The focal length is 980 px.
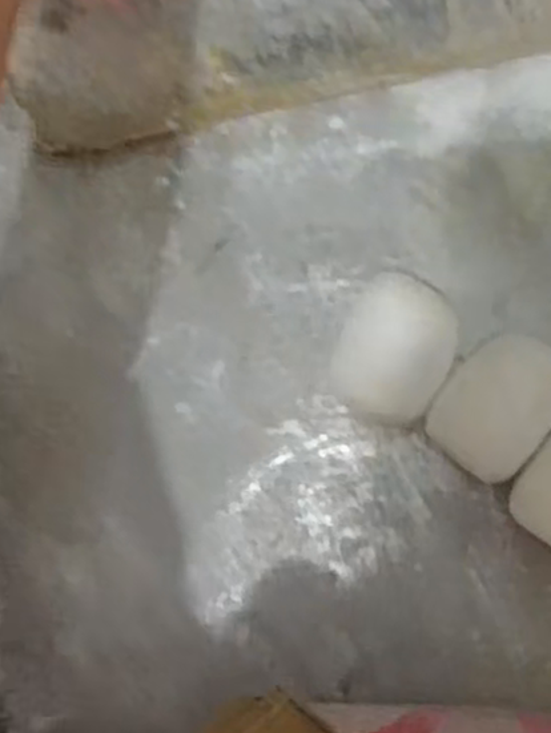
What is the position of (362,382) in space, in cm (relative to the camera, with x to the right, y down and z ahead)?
(3.8, 0.8, 42.7)

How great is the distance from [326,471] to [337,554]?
0.040 metres

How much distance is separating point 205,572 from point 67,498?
0.253 ft

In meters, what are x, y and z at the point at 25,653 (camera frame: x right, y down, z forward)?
(-0.125, 0.144, 0.486)

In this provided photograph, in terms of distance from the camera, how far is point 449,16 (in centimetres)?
45.6

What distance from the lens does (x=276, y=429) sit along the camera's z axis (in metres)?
0.476

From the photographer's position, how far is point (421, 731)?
1.175ft

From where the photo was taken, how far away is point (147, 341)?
0.490m

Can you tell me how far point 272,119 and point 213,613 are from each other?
0.770ft

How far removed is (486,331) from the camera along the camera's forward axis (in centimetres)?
46.1

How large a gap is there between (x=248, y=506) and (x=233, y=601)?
0.048 meters

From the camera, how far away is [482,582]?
44.9cm

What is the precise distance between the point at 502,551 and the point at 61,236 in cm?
26.1

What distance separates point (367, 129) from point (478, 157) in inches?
2.11

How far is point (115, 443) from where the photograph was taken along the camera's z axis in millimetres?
487

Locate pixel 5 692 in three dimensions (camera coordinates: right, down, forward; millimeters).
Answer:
(-136, 164, 485)

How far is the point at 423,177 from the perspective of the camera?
47.6cm

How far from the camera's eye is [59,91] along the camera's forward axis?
482mm
